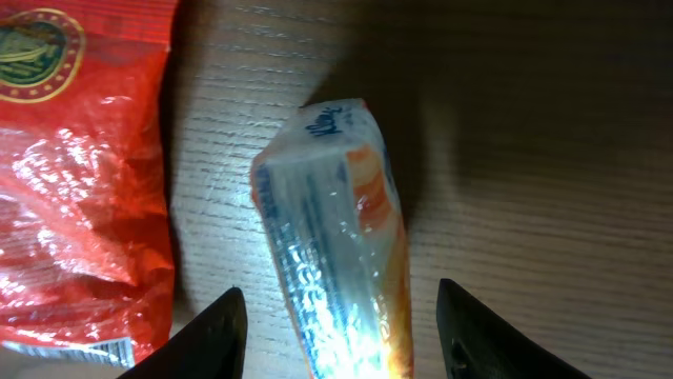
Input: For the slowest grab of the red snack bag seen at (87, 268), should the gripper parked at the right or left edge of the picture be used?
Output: Right.
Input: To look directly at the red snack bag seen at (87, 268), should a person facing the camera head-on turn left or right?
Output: Right.
